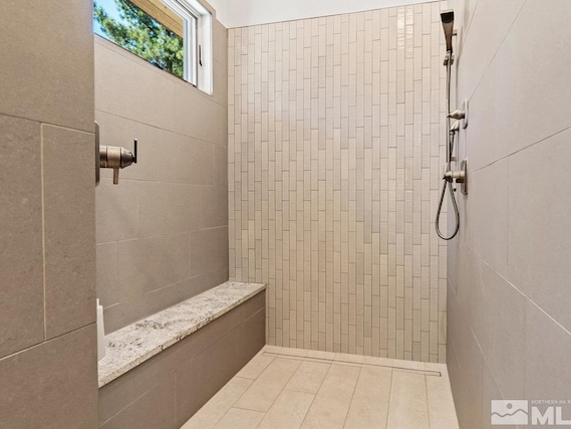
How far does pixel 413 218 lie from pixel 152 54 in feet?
6.53

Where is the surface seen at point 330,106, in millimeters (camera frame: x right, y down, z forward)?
(325, -778, 3006)

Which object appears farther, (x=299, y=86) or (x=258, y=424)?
(x=299, y=86)

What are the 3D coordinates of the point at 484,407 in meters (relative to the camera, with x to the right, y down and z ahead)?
(0.66, 0.64, 1.39)

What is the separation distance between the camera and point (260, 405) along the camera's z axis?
228cm

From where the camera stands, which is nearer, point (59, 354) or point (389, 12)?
point (59, 354)

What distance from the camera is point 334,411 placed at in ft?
7.29

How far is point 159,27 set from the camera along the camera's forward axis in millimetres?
2547

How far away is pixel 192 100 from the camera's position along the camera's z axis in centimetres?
276

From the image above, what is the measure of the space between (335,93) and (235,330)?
178 cm

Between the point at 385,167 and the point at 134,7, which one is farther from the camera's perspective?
the point at 385,167

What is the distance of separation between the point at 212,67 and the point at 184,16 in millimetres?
377

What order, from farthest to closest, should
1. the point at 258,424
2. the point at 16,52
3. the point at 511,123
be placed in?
the point at 258,424 > the point at 511,123 > the point at 16,52

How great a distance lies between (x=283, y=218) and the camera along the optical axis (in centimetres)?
314

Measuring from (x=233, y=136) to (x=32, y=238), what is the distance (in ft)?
8.44

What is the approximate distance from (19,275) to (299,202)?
245cm

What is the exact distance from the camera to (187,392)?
6.92 feet

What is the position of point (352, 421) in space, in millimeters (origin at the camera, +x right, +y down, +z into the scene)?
(342, 1057, 2126)

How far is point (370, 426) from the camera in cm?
209

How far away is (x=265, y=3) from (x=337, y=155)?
4.21 feet

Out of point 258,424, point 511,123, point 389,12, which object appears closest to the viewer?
point 511,123

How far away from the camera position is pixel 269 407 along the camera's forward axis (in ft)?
7.43

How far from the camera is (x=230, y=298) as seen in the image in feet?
8.99
